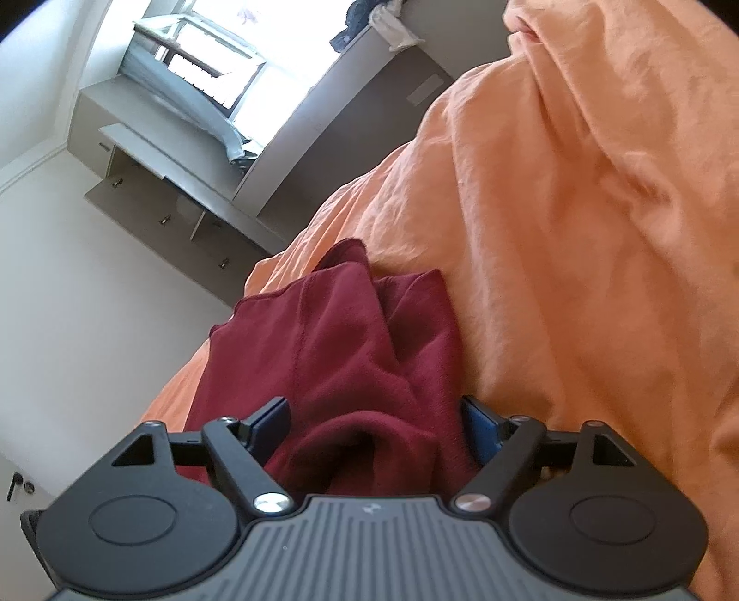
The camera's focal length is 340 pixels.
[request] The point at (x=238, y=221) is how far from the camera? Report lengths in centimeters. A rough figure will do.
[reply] 180 centimeters
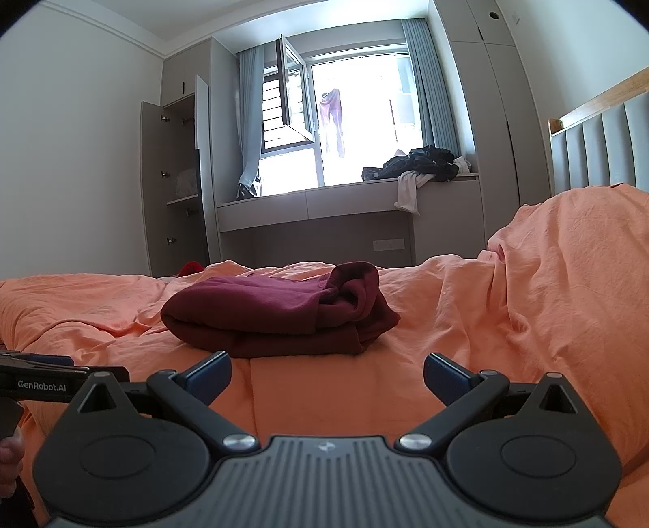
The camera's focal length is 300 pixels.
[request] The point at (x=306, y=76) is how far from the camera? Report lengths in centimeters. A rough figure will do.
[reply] 229 centimeters
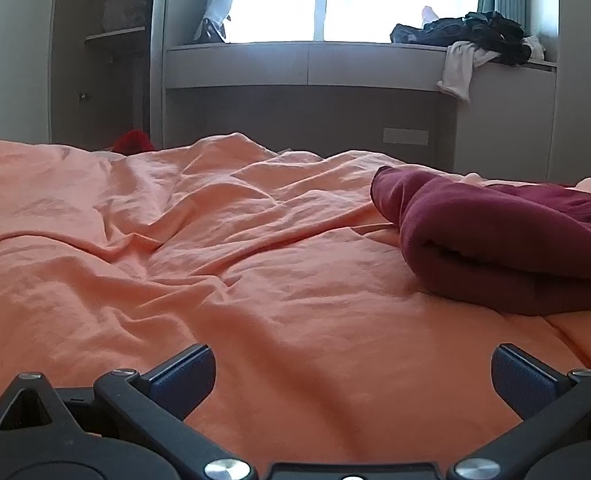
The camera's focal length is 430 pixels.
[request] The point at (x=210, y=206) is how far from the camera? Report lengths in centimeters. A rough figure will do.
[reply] 54 centimeters
